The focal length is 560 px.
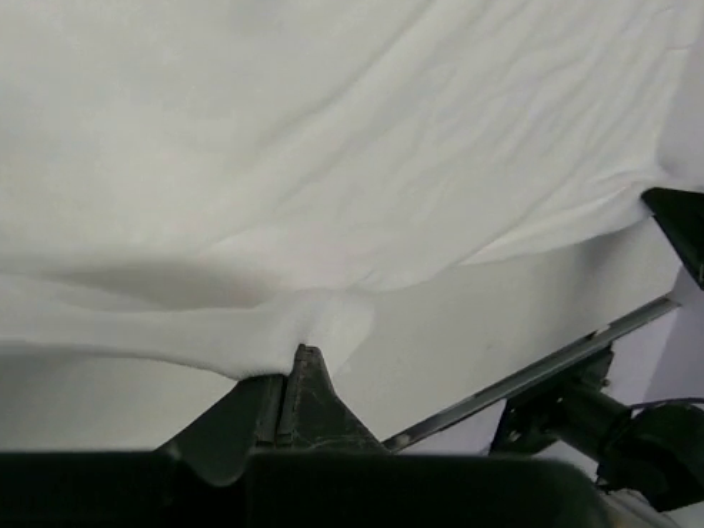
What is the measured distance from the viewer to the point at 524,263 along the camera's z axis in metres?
0.43

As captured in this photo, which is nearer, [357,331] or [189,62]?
[189,62]

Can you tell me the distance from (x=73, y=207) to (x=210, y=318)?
7.2 cm

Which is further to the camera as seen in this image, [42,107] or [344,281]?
[344,281]

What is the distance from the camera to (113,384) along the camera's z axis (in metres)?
0.22

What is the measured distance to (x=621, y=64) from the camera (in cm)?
41.5

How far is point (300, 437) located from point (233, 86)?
0.16m

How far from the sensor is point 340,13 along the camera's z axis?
23.3cm

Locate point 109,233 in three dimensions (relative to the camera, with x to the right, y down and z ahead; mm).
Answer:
(-87, -11, 195)

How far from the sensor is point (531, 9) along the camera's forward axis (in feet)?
1.06

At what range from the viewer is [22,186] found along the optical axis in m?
0.17

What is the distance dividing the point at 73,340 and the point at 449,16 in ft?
0.73

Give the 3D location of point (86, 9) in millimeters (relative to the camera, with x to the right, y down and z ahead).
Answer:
(-81, -78, 169)

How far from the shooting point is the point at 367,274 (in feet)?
1.00

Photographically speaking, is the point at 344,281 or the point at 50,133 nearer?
the point at 50,133

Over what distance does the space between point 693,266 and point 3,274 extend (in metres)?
0.45

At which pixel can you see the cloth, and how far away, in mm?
[294,134], 236 mm

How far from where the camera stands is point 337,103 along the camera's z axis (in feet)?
0.81
